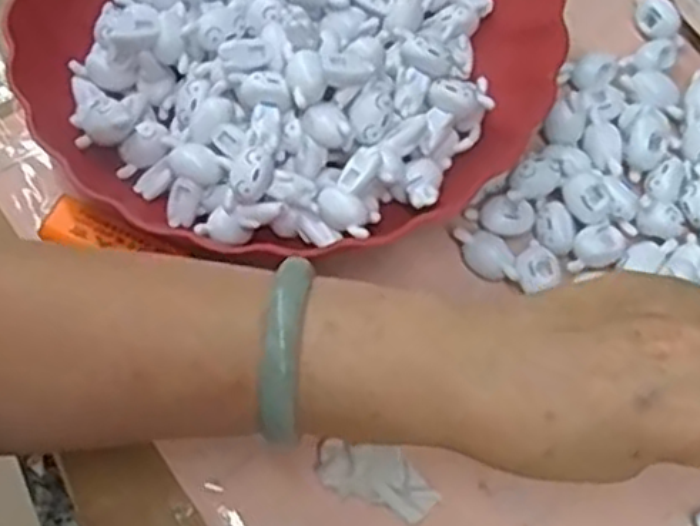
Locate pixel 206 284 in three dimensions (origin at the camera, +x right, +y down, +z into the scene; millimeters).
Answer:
(-48, 7, 292)

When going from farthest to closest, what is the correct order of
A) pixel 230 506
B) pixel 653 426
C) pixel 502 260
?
pixel 502 260
pixel 230 506
pixel 653 426

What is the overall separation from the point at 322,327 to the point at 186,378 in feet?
0.15

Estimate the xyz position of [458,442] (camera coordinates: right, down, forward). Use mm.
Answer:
(36, 60, 290)

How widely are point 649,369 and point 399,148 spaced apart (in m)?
0.15

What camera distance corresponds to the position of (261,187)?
1.204 ft

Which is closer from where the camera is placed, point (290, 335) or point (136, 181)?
point (290, 335)

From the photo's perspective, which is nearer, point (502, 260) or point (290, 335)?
point (290, 335)

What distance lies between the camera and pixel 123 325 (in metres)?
0.28

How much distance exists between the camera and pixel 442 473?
350mm

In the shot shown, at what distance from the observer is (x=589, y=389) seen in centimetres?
28.3

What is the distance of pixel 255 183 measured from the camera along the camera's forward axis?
36.4 cm

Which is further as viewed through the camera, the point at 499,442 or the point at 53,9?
the point at 53,9

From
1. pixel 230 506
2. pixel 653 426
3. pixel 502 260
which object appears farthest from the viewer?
pixel 502 260

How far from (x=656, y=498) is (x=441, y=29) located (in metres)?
0.23

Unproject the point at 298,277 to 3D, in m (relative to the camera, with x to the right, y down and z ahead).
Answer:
(-0.018, 0.005, 0.302)

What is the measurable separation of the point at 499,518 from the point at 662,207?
15.1 centimetres

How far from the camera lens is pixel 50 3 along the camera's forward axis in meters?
0.41

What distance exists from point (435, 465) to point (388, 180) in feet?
0.39

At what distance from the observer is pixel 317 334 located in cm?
28.5

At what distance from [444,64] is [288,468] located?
0.19 m

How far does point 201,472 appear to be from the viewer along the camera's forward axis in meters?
0.34

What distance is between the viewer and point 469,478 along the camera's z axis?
13.78 inches
